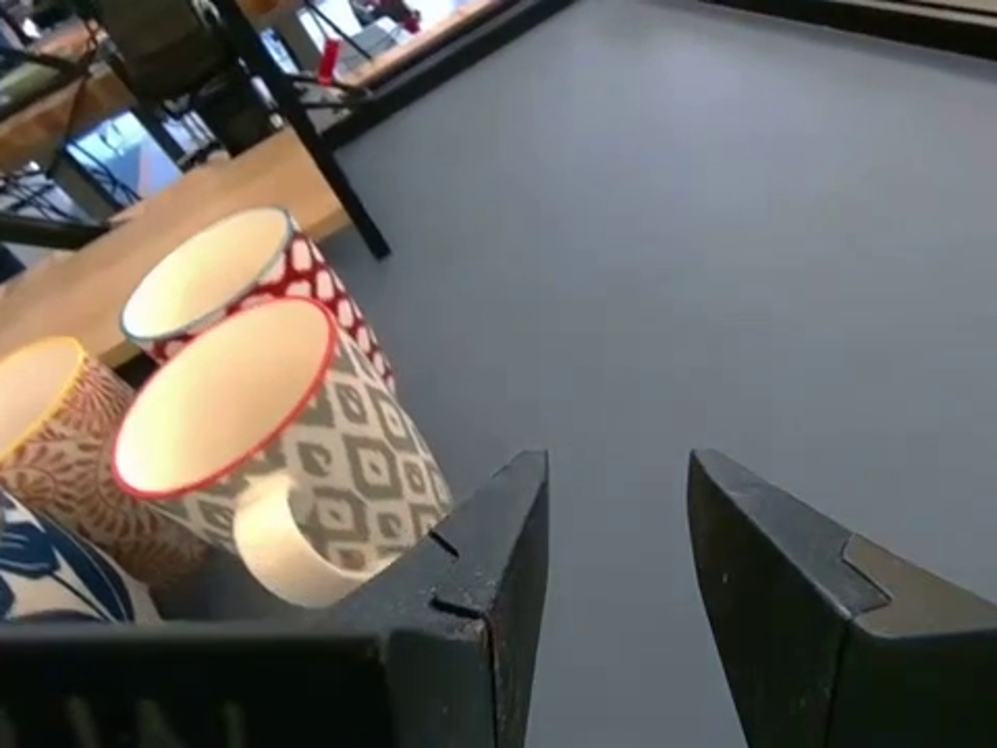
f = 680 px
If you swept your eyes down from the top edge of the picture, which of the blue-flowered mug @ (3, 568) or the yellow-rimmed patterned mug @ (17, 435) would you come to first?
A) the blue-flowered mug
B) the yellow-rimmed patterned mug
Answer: B
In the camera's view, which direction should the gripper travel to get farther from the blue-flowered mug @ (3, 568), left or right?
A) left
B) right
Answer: B
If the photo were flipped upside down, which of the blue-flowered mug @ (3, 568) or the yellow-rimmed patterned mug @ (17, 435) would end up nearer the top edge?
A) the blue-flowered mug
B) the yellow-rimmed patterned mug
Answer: A
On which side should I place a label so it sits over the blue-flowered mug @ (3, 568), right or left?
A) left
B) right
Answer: A
